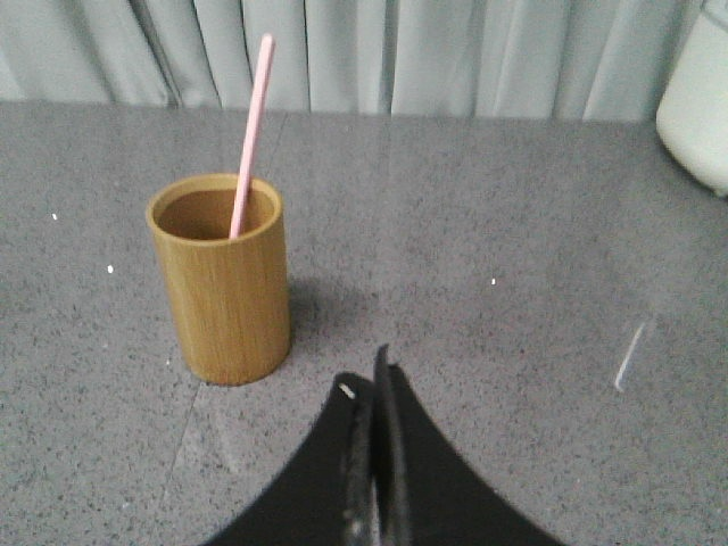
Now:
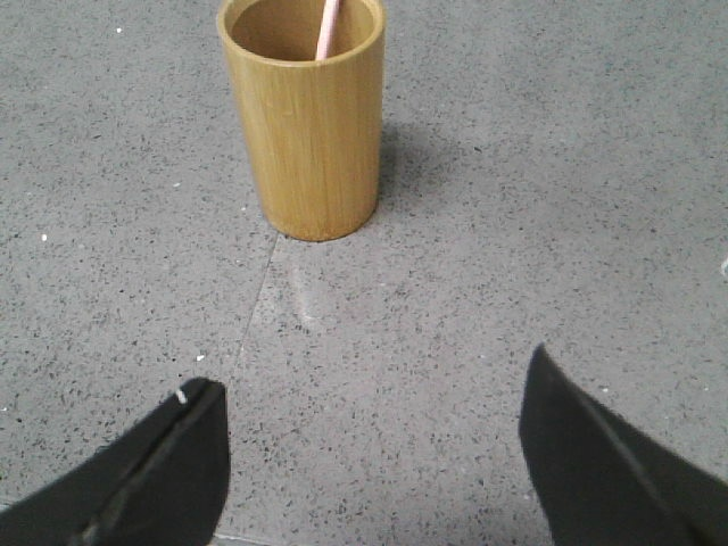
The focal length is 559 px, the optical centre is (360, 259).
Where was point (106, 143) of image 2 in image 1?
[39, 315]
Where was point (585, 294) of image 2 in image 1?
[471, 409]
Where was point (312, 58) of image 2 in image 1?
[226, 236]
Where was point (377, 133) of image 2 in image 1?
[283, 291]
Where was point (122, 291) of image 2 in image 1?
[49, 449]
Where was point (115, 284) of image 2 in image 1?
[42, 444]
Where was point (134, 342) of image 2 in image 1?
[60, 497]
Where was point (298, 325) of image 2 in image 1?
[219, 464]
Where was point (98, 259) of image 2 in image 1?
[26, 422]
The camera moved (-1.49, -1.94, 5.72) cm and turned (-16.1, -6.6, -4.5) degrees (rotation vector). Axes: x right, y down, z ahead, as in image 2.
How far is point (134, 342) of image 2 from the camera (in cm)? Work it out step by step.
Same point in image 1: (60, 497)
Lens distortion: small
With the camera's turn undone = (60, 497) rotated by (16.1, 6.6, 4.5) degrees = (145, 301)
Parallax in y = 301 - 342 = -41 px
Pixels from centre = 301 - 259 = 42 px
Depth = (focal length × move down - pixels from centre × move ahead) / parallax = (559 × (-1.94) - 42 × 5.72) / (-41) = (-1084.46 - 240.24) / (-41) = -1324.7 / (-41) = 32.3 cm
